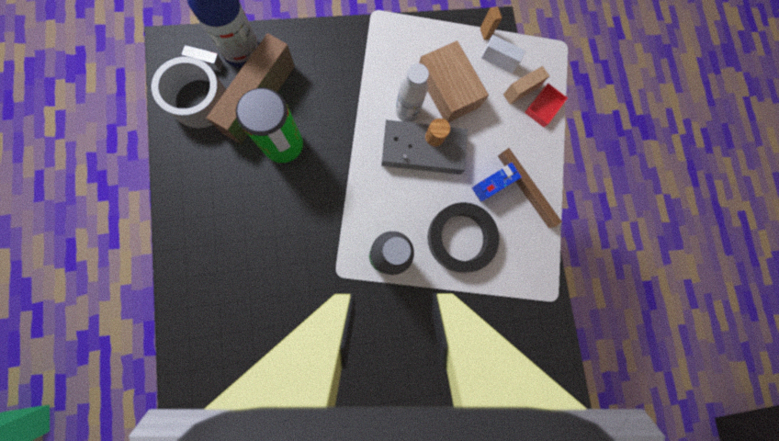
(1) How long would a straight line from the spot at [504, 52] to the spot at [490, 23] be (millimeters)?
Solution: 58
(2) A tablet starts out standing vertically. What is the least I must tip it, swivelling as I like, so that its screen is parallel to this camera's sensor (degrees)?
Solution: 81
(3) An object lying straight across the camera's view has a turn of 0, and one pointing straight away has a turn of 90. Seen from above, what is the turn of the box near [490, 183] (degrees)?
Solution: 32
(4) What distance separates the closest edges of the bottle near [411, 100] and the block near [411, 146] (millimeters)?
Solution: 12
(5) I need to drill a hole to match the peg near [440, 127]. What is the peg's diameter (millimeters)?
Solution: 31
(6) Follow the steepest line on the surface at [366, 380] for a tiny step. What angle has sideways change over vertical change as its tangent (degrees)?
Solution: 90
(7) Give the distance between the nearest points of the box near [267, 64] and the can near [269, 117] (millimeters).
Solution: 24
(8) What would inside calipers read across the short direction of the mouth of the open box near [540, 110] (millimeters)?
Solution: 41
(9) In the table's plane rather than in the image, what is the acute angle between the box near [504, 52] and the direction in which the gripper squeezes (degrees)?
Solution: 25
